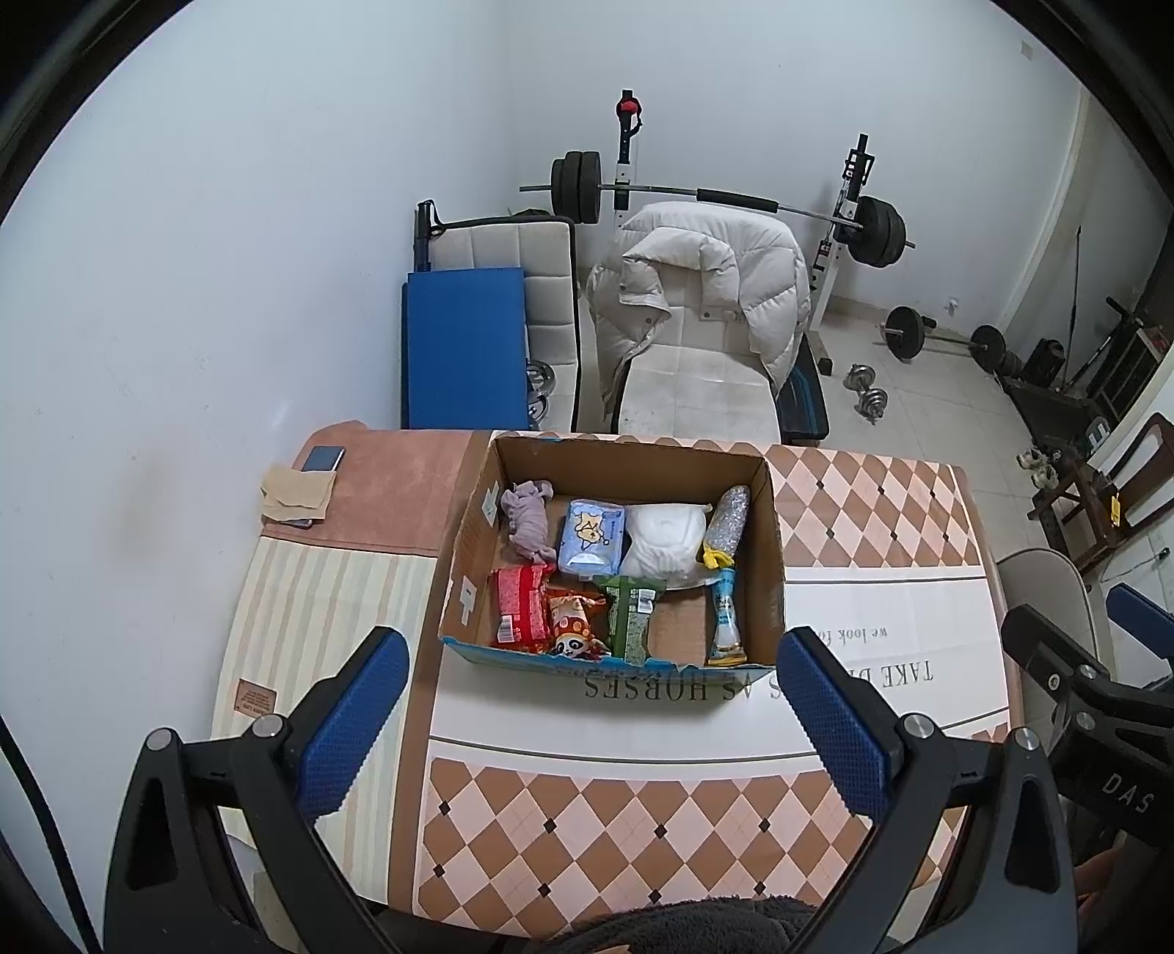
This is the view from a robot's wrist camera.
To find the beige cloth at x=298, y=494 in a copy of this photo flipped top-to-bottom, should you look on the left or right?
left
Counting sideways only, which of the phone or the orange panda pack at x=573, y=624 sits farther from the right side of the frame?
the phone
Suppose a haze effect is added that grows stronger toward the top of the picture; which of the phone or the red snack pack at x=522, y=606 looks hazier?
the phone
